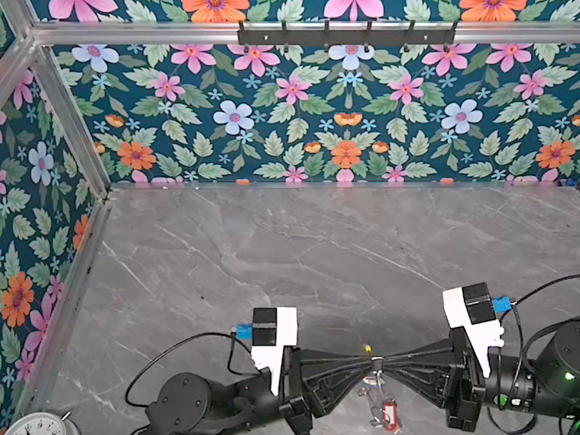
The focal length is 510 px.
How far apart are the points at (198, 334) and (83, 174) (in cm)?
87.8
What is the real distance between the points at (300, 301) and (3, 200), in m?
0.580
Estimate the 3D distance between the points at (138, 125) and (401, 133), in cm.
59.0
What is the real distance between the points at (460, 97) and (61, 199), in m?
0.889
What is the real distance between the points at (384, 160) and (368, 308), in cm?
38.4
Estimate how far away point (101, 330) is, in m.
0.990
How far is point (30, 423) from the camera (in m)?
0.836
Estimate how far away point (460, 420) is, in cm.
52.6
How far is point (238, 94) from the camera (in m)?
1.077
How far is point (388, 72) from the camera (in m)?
1.043
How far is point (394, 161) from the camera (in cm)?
122.1
